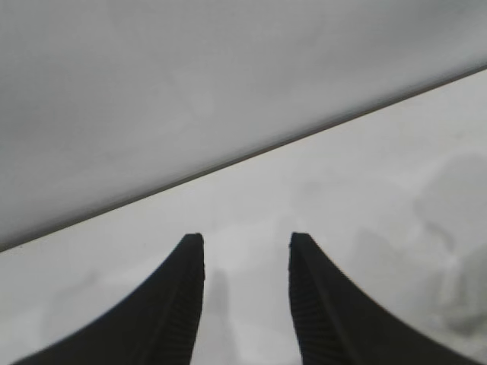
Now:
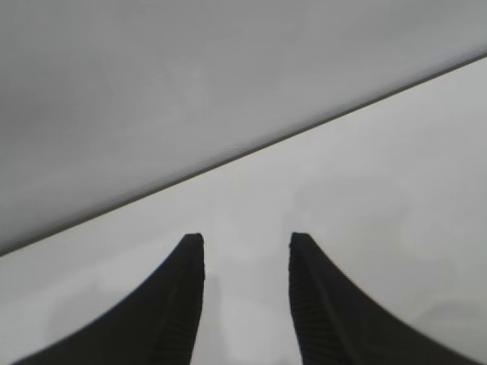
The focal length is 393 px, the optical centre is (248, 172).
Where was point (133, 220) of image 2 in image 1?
[143, 218]
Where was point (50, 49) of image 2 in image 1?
[55, 17]
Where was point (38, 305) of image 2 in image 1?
[36, 309]
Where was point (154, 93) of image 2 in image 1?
[172, 76]
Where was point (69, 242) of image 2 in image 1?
[73, 241]
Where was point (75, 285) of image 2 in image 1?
[78, 288]
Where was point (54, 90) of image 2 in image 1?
[59, 67]
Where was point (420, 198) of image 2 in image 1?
[459, 203]
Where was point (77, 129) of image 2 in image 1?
[85, 114]
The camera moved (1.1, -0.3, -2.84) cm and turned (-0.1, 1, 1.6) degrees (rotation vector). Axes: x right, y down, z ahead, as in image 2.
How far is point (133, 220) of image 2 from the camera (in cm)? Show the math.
Same point in image 1: (143, 218)
Lens distortion: small
Without the rotation = (143, 218) rotated by (0.1, -1, -1.6) degrees = (137, 221)
Parallax in x = 137 - 133 = 4 px, too small to triangulate
Depth by eye ~ 30.5 cm
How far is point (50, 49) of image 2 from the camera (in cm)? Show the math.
Same point in image 1: (55, 17)
Lens distortion: small
Without the rotation = (55, 17) rotated by (0.1, -1, -1.6) degrees = (42, 20)
Parallax in y = 20 - 49 = -29 px
Pixels from centre = 20 - 172 = -152 px
Depth = (focal length * move down - pixels from centre * move ahead) / parallax = (393 * (-0.3) - (-152) * (-2.84)) / (-29) = (-117.9 - 431.68) / (-29) = -549.58 / (-29) = 19.0 cm
